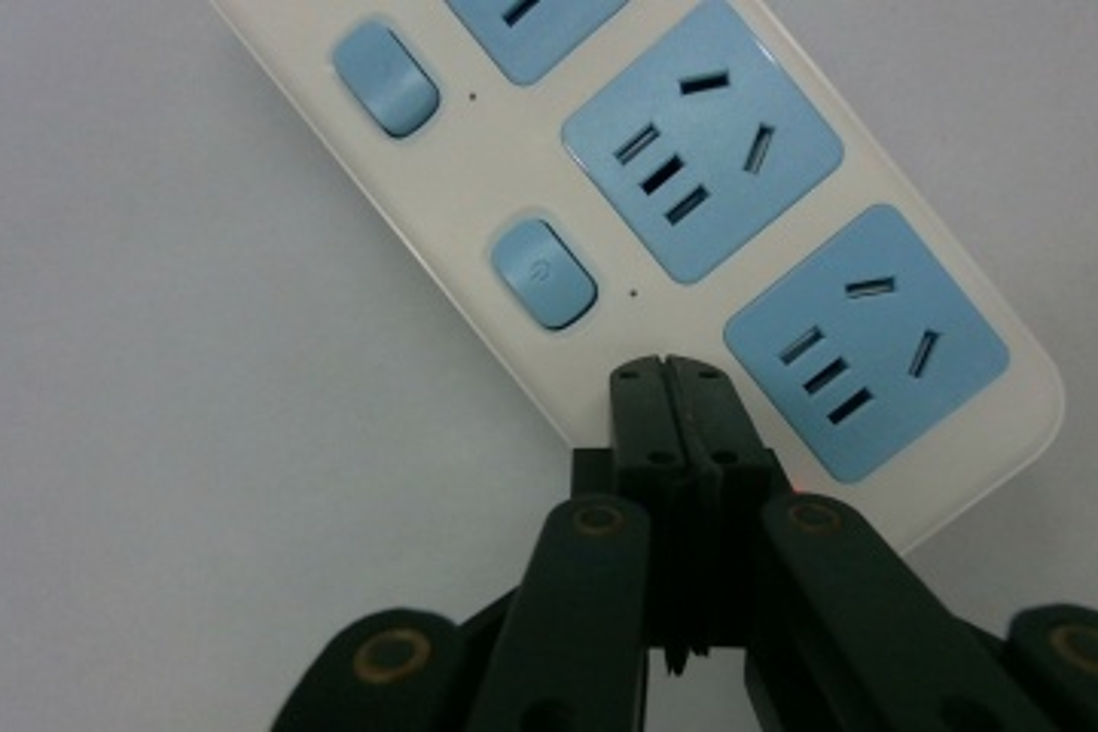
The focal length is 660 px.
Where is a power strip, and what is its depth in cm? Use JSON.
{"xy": [468, 260], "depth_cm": 11.2}
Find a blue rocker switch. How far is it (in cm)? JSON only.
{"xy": [544, 276], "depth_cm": 10.9}
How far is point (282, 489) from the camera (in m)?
0.15
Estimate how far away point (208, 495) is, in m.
0.15
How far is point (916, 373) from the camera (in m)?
0.11
